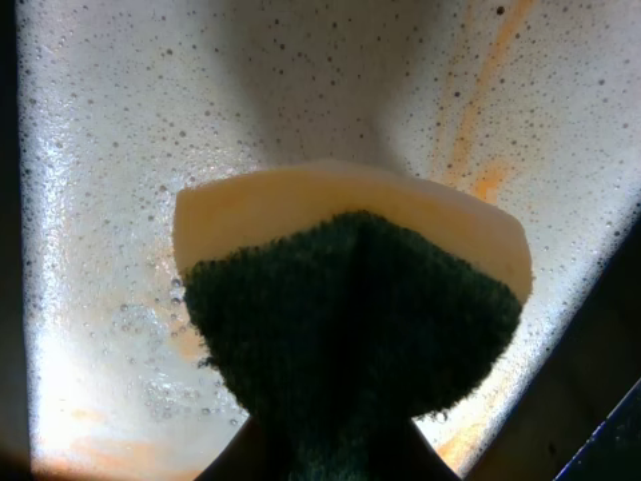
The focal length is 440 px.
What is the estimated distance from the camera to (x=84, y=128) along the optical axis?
0.122m

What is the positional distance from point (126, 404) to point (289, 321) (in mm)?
137

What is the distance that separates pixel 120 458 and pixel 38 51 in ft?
0.533

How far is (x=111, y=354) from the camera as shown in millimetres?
161

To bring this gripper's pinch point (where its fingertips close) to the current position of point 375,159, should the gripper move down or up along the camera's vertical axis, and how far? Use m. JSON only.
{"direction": "up", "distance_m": 0.057}

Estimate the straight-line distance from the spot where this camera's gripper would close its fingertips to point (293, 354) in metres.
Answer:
0.031

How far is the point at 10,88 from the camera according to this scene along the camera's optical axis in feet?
0.383

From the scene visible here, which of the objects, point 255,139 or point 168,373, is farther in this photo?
point 168,373

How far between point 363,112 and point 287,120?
0.070 ft

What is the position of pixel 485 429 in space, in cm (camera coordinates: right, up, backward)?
(6.9, -7.9, -18.0)

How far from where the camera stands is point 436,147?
125 mm

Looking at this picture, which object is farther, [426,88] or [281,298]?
[426,88]

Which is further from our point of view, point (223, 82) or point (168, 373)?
point (168, 373)

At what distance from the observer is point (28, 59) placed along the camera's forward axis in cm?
11.3

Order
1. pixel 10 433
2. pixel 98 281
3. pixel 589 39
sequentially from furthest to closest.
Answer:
pixel 10 433 → pixel 98 281 → pixel 589 39

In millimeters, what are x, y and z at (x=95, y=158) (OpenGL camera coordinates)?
(-65, 24, -126)

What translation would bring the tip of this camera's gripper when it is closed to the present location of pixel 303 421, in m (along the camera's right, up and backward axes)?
(-0.004, 0.005, 0.026)

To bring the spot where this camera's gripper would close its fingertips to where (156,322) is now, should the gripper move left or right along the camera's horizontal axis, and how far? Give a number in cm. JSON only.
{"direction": "left", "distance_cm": 5.9}

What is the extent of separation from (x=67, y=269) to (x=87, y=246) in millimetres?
12

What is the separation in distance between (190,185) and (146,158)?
0.014 m

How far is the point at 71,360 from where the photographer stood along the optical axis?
16.3cm

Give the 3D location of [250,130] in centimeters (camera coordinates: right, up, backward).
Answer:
(-2.0, 3.1, -12.2)

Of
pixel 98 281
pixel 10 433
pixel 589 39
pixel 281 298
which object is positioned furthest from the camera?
pixel 10 433

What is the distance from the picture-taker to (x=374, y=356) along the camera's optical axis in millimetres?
70

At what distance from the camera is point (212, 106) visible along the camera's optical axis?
11.9 cm

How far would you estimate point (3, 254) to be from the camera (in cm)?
14.0
